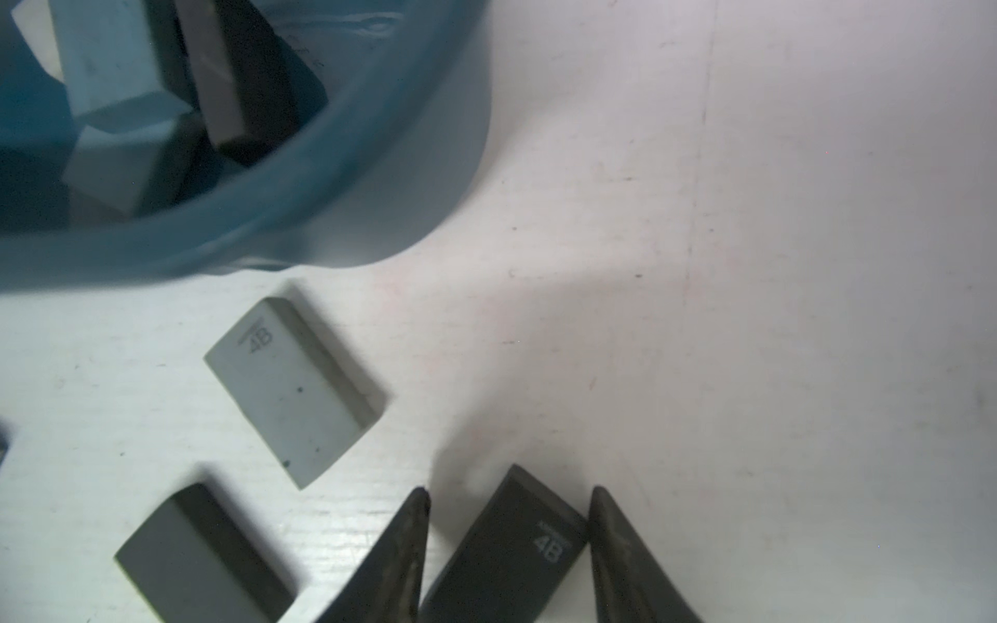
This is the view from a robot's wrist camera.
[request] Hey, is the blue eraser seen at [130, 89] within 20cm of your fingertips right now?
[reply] Yes.
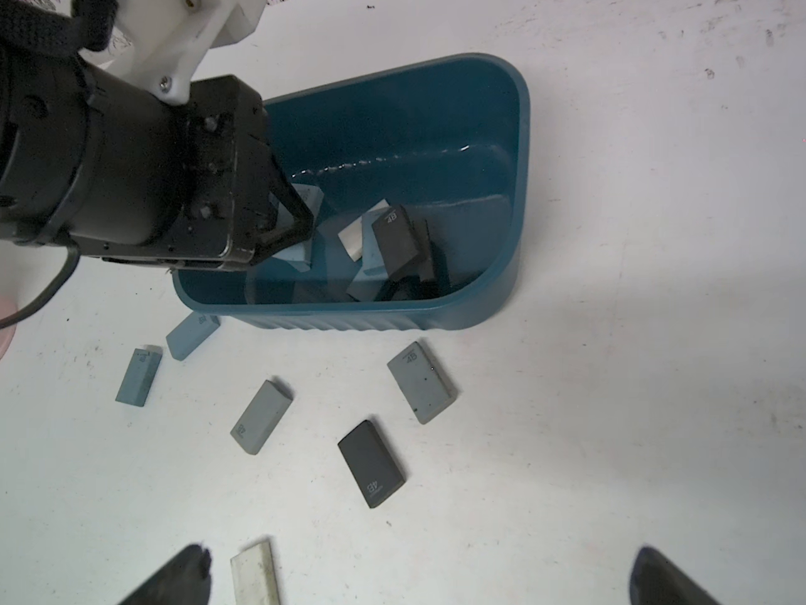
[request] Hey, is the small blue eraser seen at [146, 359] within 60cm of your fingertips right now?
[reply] Yes.
